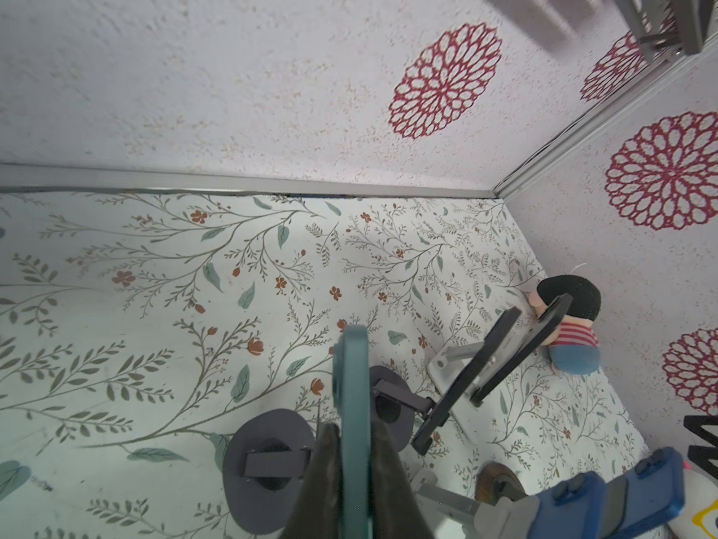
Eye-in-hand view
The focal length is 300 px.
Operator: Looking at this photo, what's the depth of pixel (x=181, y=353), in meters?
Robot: Around 0.264 m.
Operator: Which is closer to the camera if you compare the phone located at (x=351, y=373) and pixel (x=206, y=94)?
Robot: It's the phone located at (x=351, y=373).
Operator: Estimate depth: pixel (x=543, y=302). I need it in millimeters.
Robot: 581 mm.
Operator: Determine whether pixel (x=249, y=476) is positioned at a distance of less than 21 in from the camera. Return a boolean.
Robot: true
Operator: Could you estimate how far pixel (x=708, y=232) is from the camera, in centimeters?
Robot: Maybe 56.8 cm.
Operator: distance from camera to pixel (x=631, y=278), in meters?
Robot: It's 0.664 m away.
